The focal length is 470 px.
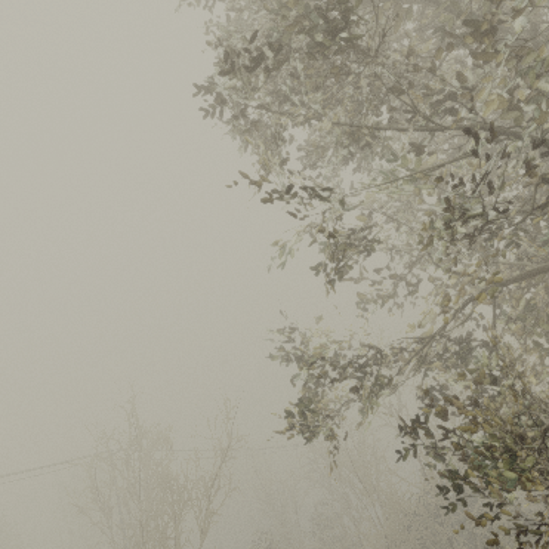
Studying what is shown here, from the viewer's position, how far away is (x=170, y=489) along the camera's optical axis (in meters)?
16.8

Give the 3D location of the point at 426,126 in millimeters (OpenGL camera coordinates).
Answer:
(1893, 1833, -6716)

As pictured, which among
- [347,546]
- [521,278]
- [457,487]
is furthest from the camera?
[347,546]

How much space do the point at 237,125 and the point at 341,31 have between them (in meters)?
3.53

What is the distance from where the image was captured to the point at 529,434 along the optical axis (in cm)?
678

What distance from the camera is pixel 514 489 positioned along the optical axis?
626cm

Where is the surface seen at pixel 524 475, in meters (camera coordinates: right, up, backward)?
(2.68, -2.23, -5.28)

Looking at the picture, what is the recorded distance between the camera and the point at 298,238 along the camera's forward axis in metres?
5.62

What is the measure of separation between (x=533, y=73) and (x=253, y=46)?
8.69 feet

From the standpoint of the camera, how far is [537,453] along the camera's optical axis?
6194 mm

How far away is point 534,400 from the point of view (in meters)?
6.01

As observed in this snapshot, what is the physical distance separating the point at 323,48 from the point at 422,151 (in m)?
2.33

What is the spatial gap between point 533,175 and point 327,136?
11.3 ft

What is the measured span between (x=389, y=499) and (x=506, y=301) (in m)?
14.9

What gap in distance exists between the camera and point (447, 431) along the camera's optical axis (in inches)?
263

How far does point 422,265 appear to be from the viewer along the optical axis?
1268 cm

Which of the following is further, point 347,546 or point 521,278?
point 347,546

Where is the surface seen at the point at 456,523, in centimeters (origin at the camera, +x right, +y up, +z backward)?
(971, -1361, -2546)

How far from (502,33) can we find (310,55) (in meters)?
4.26

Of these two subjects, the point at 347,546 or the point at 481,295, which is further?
the point at 347,546

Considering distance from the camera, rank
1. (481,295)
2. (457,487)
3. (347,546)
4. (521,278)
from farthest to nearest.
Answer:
(347,546), (521,278), (457,487), (481,295)
